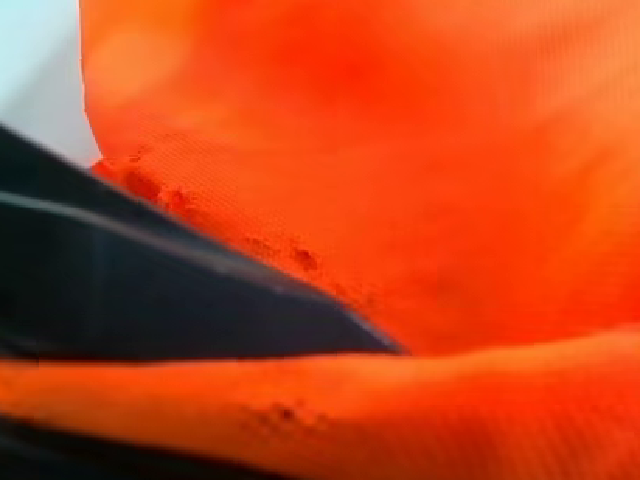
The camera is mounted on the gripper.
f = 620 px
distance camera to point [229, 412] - 5.5 cm
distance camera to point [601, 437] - 5.7 cm
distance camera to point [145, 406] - 5.4 cm
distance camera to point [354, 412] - 5.5 cm
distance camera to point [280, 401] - 5.5 cm
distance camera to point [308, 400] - 5.5 cm
